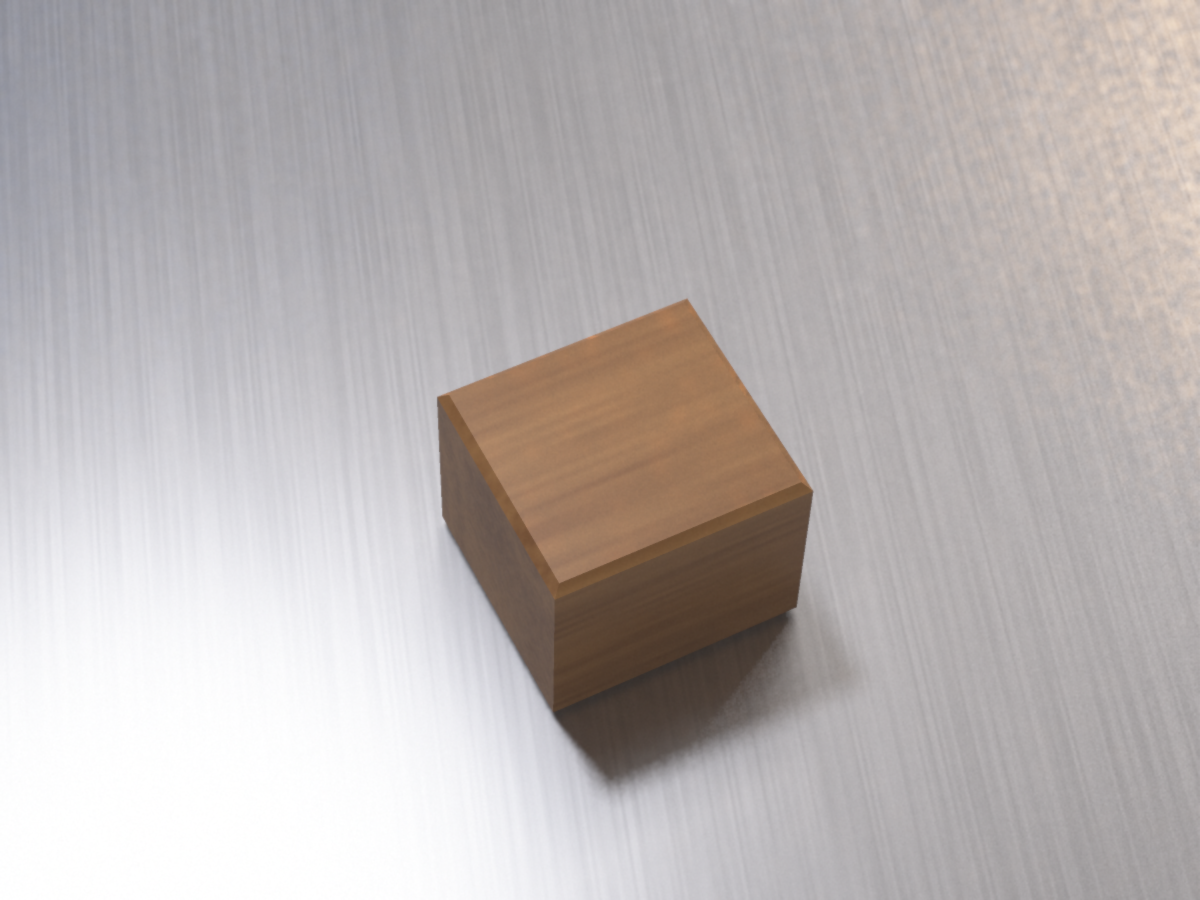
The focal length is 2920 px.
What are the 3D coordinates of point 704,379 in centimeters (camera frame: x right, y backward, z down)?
(1.5, -41.8, -1.0)

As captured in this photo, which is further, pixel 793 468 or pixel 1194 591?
pixel 1194 591

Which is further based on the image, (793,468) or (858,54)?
(858,54)

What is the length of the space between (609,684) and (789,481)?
0.139 ft

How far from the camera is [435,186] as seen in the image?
0.48m

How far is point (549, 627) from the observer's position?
0.41 meters

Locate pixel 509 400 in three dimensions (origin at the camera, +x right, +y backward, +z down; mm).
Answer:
(-13, -415, -7)

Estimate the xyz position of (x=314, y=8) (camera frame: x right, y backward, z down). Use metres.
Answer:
(-0.049, -0.503, -0.076)

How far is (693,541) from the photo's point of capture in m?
0.40

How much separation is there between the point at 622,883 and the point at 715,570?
4.6 cm

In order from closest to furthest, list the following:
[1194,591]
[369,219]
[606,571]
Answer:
[606,571] < [1194,591] < [369,219]

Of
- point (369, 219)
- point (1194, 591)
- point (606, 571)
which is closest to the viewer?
point (606, 571)

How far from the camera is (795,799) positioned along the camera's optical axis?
0.42 metres

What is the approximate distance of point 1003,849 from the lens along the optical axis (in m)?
0.41

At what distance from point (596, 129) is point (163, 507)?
0.332 ft

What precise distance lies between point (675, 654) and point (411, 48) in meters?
0.13

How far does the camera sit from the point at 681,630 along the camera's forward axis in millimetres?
423

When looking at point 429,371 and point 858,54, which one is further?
point 858,54

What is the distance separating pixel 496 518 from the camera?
411 mm

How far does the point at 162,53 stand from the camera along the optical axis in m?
0.50

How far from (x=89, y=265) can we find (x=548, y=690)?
0.11 metres

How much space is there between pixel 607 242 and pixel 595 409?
6.7 cm

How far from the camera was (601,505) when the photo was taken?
40.6cm
